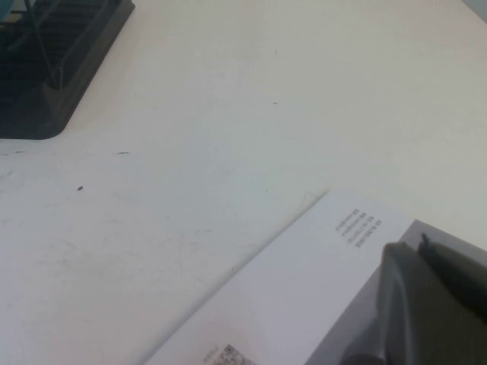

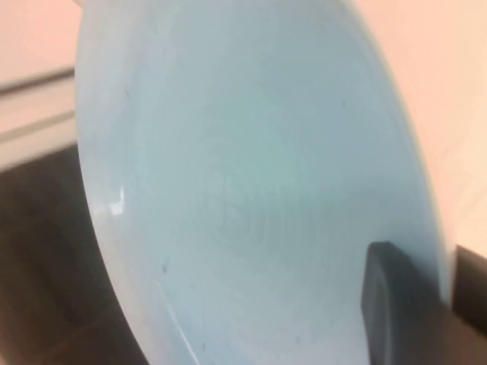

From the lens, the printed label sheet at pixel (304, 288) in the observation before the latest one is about 0.263 m away.
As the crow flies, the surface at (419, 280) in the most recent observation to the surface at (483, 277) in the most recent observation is 0.014 m.
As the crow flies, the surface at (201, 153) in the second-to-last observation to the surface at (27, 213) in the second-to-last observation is 0.133 m.
